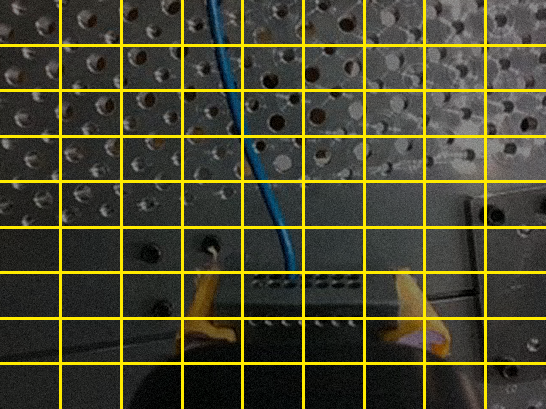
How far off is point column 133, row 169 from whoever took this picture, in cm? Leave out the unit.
25.8
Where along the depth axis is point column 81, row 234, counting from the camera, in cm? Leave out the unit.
26.4
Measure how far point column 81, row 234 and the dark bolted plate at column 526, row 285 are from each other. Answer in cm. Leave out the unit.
22.5
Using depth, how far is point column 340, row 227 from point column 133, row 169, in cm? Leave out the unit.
10.6
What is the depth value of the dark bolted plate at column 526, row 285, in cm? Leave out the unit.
25.2
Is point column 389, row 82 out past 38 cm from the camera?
Nope.
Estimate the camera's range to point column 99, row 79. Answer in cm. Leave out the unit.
25.2
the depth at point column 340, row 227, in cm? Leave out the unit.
25.7
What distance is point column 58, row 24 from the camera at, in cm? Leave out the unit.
25.0
